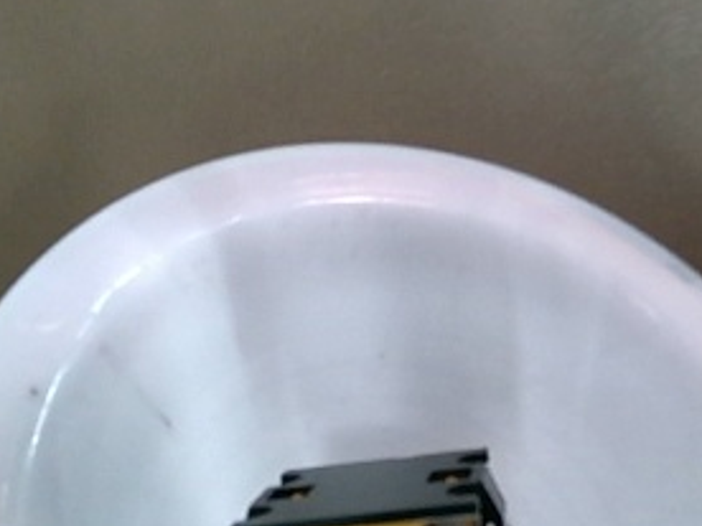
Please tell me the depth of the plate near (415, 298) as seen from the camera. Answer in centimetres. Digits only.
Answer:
18.4
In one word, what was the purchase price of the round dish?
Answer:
Unknown
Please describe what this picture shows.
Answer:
The picture shows part of a glossy white round dish on a brownish surface, with a dark gripper-like part visible at the bottom edge.
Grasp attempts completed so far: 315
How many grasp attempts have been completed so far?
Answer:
A total of 315 grasp attempts have been completed so far.
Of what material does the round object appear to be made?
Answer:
Glazed ceramic or smooth plastic
